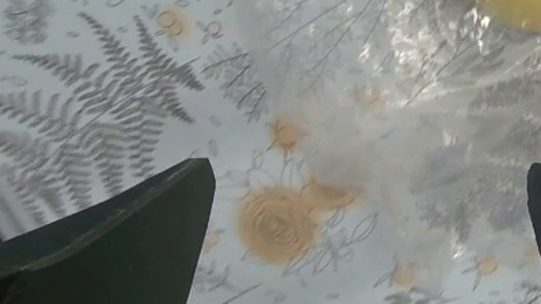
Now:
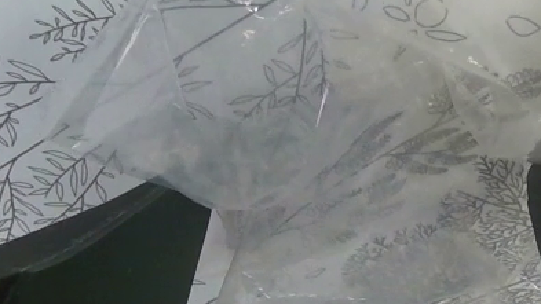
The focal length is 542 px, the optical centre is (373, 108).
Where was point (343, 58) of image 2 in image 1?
out of view
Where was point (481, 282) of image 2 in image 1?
out of view
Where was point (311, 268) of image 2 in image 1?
[449, 109]
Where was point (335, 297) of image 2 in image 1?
[462, 132]
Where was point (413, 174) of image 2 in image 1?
[508, 43]
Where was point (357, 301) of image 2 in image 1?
[475, 136]
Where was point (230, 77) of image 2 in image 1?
out of view
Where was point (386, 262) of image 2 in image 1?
[493, 105]
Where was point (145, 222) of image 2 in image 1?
on the gripper
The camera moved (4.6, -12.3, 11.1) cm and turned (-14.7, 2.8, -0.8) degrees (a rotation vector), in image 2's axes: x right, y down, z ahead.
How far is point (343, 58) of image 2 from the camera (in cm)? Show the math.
Same point in image 1: out of view, so can't triangulate
Depth by eye ≈ 13.9 cm
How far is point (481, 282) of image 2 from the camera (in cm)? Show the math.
Same point in image 1: out of view, so can't triangulate
Depth by eye ≈ 17.8 cm
